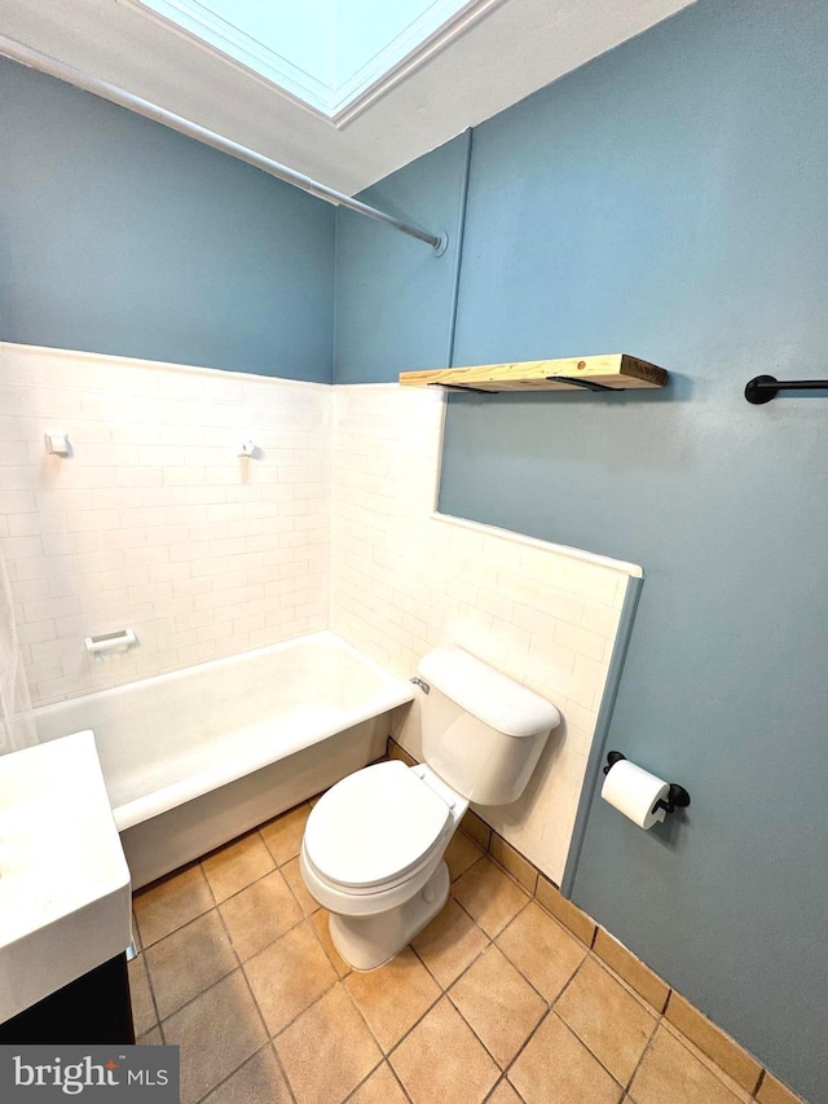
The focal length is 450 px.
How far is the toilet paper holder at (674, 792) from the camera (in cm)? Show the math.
Edges: (606, 761), (688, 807)
Real size ~ 24.8 cm
Size in the image = sqrt((688 - 606)**2 + (807 - 761)**2) = 94 px
Distance = focal length * real size / size in the image = 450 * 24.8 / 94 = 118.7 cm
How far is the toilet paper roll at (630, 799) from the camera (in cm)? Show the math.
Edges: (604, 777), (666, 812)
Real size ~ 18.8 cm
Size in the image = sqrt((666 - 604)**2 + (812 - 777)**2) = 71 px
Distance = focal length * real size / size in the image = 450 * 18.8 / 71 = 119.2 cm
